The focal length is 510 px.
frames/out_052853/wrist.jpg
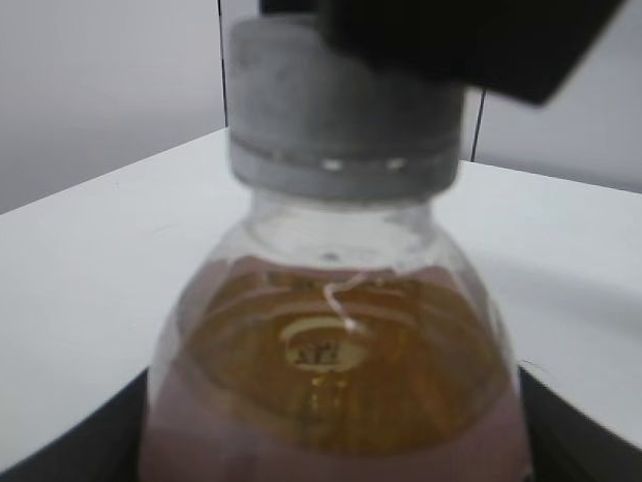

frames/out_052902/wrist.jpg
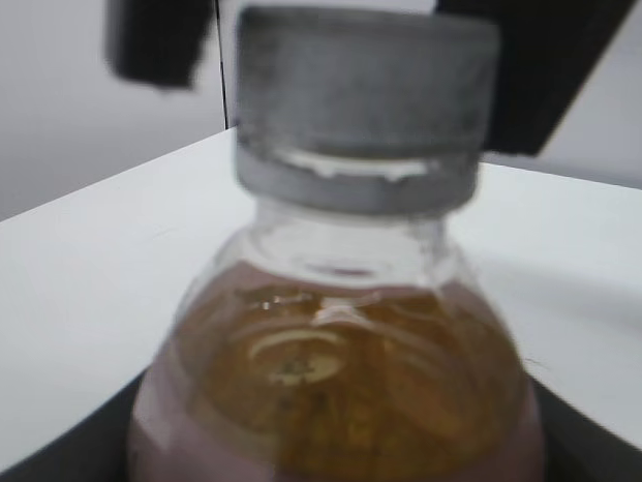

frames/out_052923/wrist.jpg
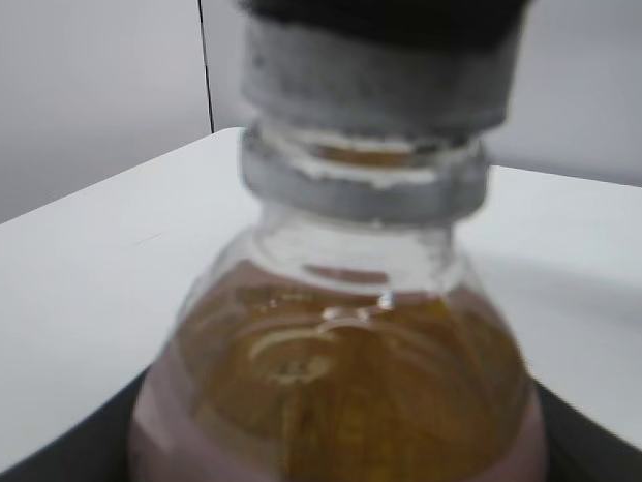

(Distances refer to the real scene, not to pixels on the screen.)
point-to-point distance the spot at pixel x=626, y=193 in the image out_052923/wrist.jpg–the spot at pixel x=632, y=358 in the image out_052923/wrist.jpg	10.7 inches
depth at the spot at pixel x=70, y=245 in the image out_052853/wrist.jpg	16.8 inches
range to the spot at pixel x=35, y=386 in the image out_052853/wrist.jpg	11.5 inches
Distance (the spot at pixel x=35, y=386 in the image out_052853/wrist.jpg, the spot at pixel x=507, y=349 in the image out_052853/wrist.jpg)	10.8 inches
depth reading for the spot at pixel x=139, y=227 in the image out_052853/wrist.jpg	18.0 inches
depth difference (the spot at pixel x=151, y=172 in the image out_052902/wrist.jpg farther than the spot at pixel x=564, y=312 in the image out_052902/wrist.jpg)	8.6 inches
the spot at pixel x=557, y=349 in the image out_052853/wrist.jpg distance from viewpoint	13.0 inches
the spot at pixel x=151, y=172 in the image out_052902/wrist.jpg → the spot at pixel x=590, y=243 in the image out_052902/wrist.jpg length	17.8 inches
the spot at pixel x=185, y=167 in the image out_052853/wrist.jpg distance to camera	23.0 inches
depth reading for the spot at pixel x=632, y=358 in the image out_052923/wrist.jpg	12.6 inches
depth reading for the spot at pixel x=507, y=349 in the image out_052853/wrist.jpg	12.4 inches
